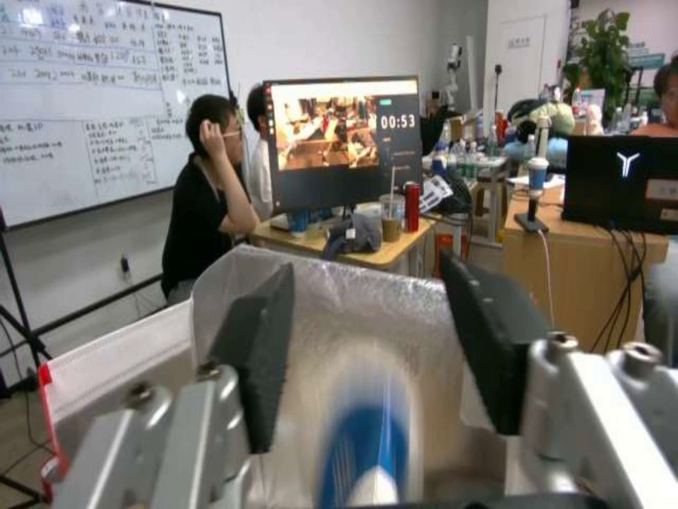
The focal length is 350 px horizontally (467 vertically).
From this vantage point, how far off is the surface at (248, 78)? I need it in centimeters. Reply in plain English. Measured from the camera, the surface at (248, 78) is 278.2cm away.
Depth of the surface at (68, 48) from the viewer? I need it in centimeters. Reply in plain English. The surface at (68, 48) is at a depth of 180.4cm.
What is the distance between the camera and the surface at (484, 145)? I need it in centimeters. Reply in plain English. The z-distance from the camera to the surface at (484, 145) is 245.0cm.
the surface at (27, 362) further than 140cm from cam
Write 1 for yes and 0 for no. 1
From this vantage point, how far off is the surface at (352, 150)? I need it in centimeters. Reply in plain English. The surface at (352, 150) sits 131.0cm from the camera.
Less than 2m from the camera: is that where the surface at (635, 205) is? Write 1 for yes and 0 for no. 1
